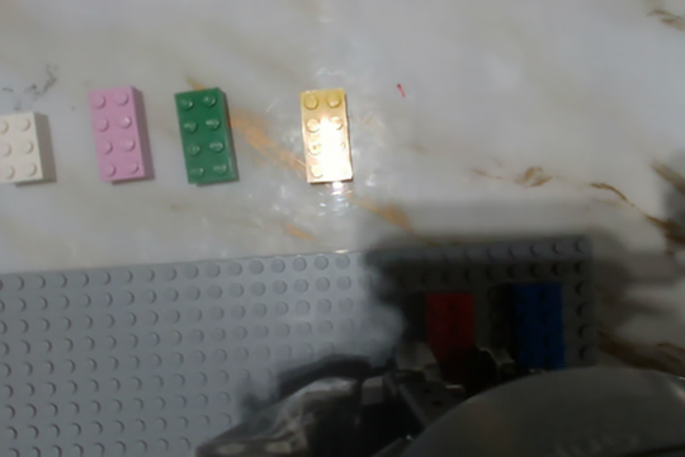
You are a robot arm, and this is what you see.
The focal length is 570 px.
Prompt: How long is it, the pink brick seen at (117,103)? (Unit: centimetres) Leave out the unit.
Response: 3.2

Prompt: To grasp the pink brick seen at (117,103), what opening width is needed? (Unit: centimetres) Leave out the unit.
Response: 1.8

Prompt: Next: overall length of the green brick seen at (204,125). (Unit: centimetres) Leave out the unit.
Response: 3.2

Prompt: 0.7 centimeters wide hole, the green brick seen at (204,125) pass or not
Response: Nope.

